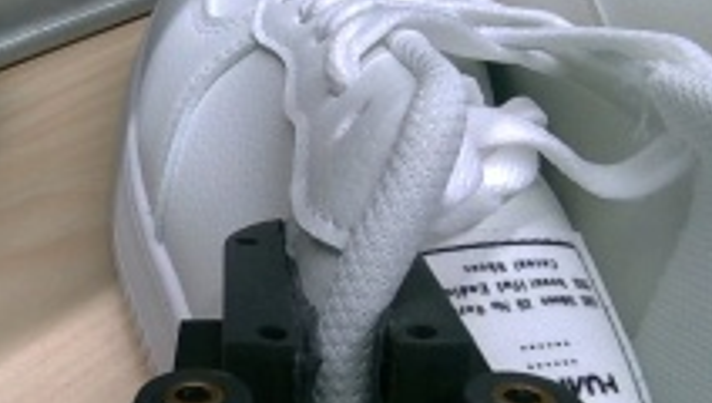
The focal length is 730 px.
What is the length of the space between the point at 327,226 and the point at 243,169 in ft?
0.145

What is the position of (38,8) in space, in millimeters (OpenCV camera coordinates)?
(-109, -67, 241)

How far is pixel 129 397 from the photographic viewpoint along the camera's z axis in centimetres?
16.9

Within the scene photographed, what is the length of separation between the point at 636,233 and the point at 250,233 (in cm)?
6.0

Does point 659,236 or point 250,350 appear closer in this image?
point 250,350

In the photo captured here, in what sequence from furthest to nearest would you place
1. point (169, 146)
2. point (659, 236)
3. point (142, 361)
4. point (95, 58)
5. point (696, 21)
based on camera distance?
1. point (95, 58)
2. point (696, 21)
3. point (142, 361)
4. point (169, 146)
5. point (659, 236)

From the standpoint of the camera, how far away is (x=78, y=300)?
0.183m

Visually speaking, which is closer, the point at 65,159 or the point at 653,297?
the point at 653,297

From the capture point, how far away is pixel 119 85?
0.237 meters

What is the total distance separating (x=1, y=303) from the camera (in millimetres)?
177

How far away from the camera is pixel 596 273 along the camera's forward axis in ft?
0.427

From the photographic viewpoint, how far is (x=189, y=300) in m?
0.146

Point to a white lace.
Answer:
(387, 233)

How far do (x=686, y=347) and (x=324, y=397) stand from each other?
0.181ft

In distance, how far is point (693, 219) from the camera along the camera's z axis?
0.349ft

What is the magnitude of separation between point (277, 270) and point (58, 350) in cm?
10.4

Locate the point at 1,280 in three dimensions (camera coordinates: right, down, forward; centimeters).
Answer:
(-9.4, 2.1, 18.1)

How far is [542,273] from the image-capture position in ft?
0.397
